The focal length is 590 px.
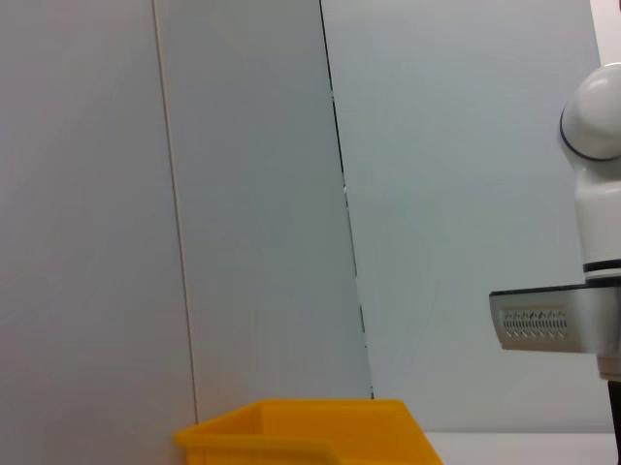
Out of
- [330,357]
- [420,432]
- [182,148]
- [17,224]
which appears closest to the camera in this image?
[17,224]

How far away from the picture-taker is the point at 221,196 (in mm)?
728

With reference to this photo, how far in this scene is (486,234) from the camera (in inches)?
35.88

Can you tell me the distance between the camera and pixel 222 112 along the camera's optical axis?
0.76 m

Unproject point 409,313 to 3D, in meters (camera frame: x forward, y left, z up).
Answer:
(0.970, -0.174, -0.129)

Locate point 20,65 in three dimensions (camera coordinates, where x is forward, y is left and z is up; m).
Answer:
(0.513, 0.243, 0.146)

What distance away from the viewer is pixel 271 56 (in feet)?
2.88

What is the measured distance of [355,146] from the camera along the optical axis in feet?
3.30

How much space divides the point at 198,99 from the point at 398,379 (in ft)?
1.84

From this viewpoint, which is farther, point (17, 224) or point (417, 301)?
point (417, 301)

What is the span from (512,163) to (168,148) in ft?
1.70

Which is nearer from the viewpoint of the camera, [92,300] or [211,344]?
[92,300]

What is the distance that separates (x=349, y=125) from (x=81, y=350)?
62.9 centimetres

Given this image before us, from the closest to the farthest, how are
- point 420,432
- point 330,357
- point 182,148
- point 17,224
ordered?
point 17,224, point 420,432, point 182,148, point 330,357

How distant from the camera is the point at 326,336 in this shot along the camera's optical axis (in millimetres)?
899

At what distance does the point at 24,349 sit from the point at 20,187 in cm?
13.3

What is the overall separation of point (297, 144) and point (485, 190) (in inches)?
11.70

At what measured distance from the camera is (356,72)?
3.290 ft

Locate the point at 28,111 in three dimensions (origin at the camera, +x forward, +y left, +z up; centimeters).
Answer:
(51.3, 23.6, 10.6)

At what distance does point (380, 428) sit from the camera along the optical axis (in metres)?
0.63

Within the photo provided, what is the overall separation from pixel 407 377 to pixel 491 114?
43.9cm

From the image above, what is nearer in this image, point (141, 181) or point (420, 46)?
point (141, 181)

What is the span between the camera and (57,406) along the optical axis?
0.50m
